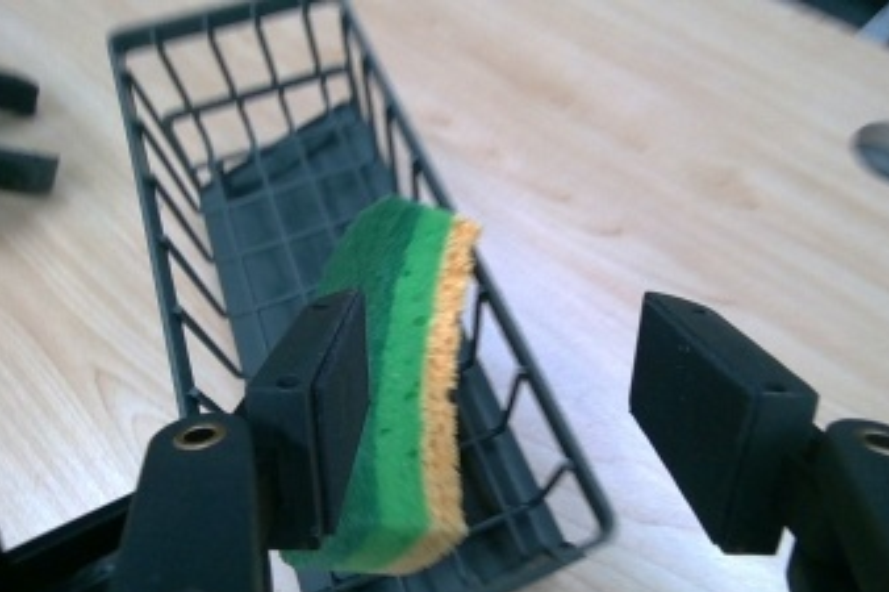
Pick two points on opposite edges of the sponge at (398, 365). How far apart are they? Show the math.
Physical size ~ 9.3 cm
Edge pixels: (371, 571), (421, 204)
Size in the image = sqrt((421 - 371)**2 + (571 - 204)**2) = 370 px
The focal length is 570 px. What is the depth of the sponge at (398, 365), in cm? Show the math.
Distance = focal length * physical size / size in the image = 570 * 9.3 / 370 = 14.3 cm
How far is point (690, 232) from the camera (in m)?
0.296
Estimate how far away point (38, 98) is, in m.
0.343
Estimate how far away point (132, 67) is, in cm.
35.4
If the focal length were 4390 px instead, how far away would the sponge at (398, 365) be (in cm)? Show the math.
Distance = focal length * physical size / size in the image = 4390 * 9.3 / 370 = 110.3 cm
